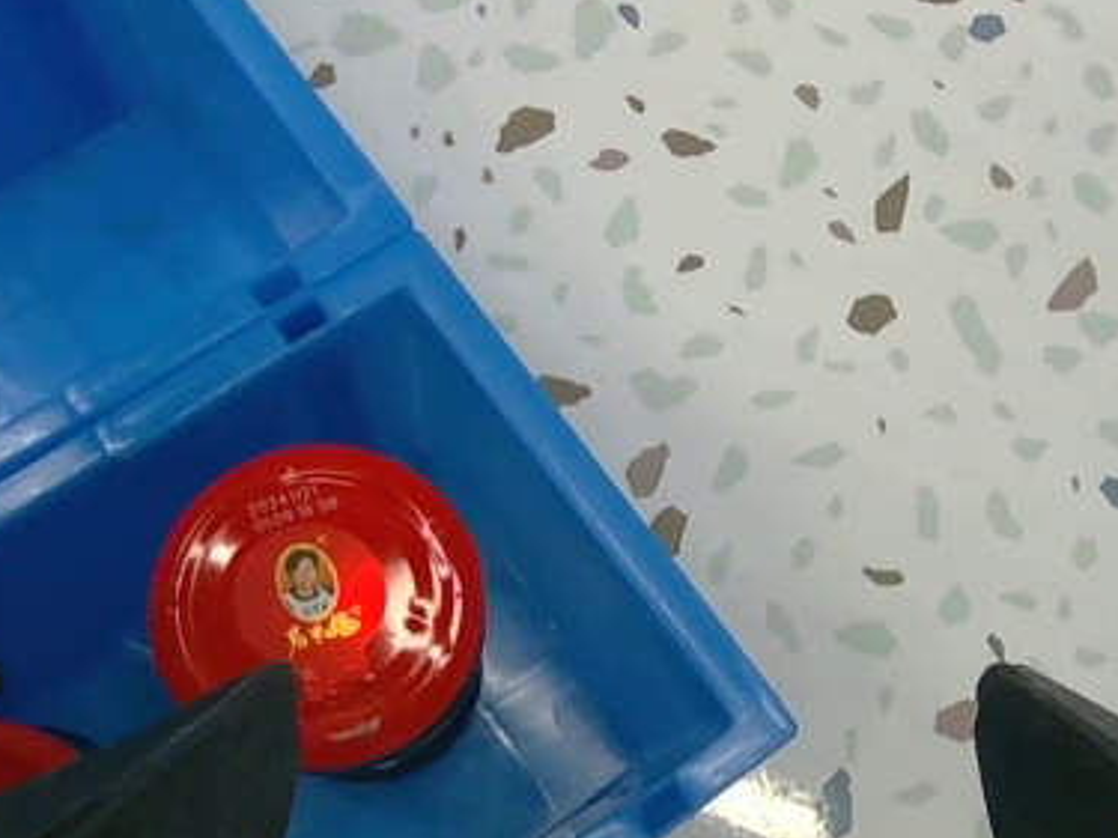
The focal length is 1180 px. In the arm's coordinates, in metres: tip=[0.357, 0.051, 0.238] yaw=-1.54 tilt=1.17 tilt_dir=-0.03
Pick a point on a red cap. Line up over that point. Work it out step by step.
Red cap: at (320, 562)
Spot straight below the gripper: (548, 812)
Offset right in the picture ≈ -0.054 m
Offset up in the picture ≈ 0.039 m
Picture right, in the arm's axes = (cos(yaw), sin(yaw)) = (cos(-1.54), sin(-1.54)) = (0.031, -1.000)
Picture up, in the arm's axes = (-sin(yaw), cos(yaw)) = (1.000, 0.031)
Move = offset right × picture right + offset up × picture up = -0.054 × (0.031, -1.000) + 0.039 × (1.000, 0.031) = (0.037, 0.055) m
Target = tip + move = (0.357, 0.051) + (0.037, 0.055) = (0.394, 0.106) m
Distance to move = √(0.037² + 0.055²) = 0.066 m
Lined up before the move (within 0.02 m)? 0.066 ≥ 0.02, so no
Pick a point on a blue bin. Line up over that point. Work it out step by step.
Blue bin: at (31, 251)
Spot straight below the gripper: (548, 812)
Offset right in the picture ≈ -0.175 m
Offset up in the picture ≈ 0.176 m
Picture right, in the arm's axes = (cos(yaw), sin(yaw)) = (cos(-1.54), sin(-1.54)) = (0.031, -1.000)
Picture up, in the arm's axes = (-sin(yaw), cos(yaw)) = (1.000, 0.031)
Move = offset right × picture right + offset up × picture up = -0.175 × (0.031, -1.000) + 0.176 × (1.000, 0.031) = (0.171, 0.180) m
Target = tip + move = (0.357, 0.051) + (0.171, 0.180) = (0.528, 0.231) m
Distance to move = √(0.171² + 0.180²) = 0.248 m
Lined up before the move (within 0.02 m)? 0.248 ≥ 0.02, so no
